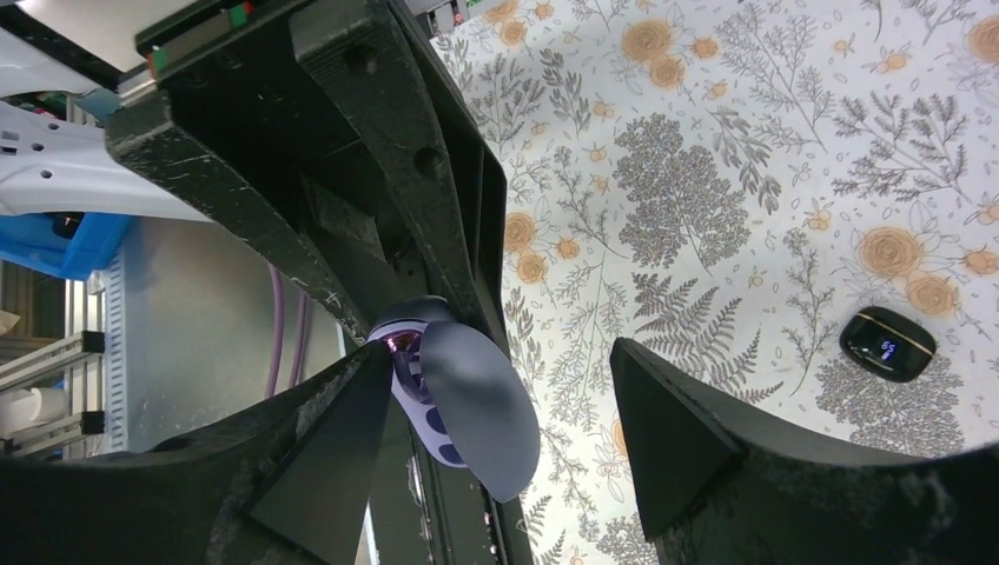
How far must you still advance to be level with the small black case at (890, 344)? Tell me briefly.
Answer:
The small black case at (890, 344): 4.5 inches.
How far is the lid at (476, 407) from the end effector fingertips? Tell me briefly.
Answer:
About 0.8 inches from the lid at (476, 407).
Could you work out how far sideways the hand must move to line up with the small black case at (890, 344)? Tell me briefly.
Answer:
10.6 inches right, more or less.
